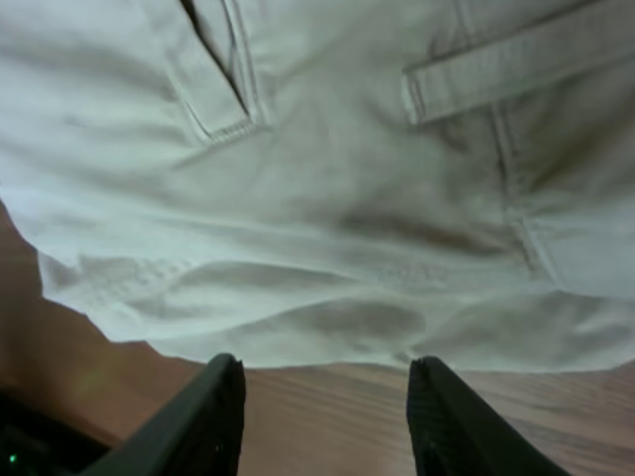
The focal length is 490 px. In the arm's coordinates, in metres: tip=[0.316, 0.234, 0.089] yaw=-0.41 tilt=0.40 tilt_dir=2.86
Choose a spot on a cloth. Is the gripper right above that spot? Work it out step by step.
Cloth: at (370, 149)
Where the gripper would land: (429, 187)
Offset right in the picture ≈ -0.021 m
Offset up in the picture ≈ 0.011 m
Picture right, in the arm's axes = (cos(yaw), sin(yaw)) = (cos(-0.41), sin(-0.41)) = (0.917, -0.399)
Picture up, in the arm's axes = (-sin(yaw), cos(yaw)) = (0.399, 0.917)
Move = offset right * picture right + offset up * picture up = -0.021 * (0.917, -0.399) + 0.011 * (0.399, 0.917) = (-0.015, 0.018) m
New position = tip + move = (0.316, 0.234) + (-0.015, 0.018) = (0.301, 0.252) m
Distance to move = sqrt((-0.015)^2 + 0.018^2) = 0.023 m
Lined up (within 0.02 m)? 0.023 >= 0.02, so no
